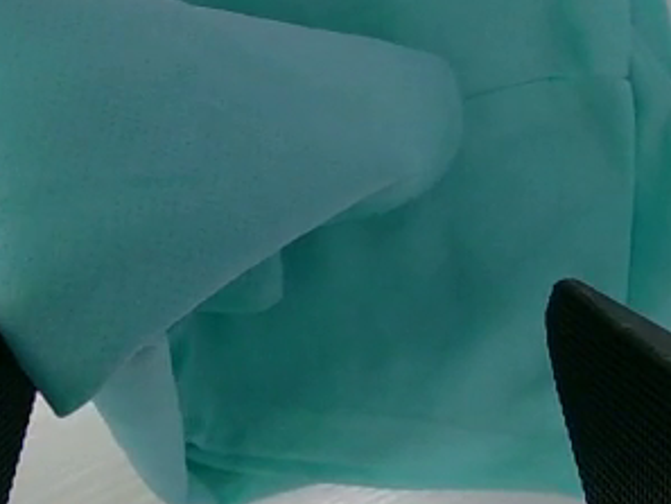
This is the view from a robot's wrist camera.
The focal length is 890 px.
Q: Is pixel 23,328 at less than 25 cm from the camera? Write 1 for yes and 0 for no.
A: 1
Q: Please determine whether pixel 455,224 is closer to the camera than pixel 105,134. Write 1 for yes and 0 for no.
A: 0
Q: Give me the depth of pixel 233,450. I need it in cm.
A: 29.6 cm
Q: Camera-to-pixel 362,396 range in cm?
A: 29.7 cm
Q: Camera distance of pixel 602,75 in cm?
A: 29.4 cm
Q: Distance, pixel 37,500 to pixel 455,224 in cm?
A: 16.7 cm
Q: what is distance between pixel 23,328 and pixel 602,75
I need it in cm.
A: 22.8 cm
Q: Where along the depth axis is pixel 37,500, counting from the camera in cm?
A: 29.8 cm
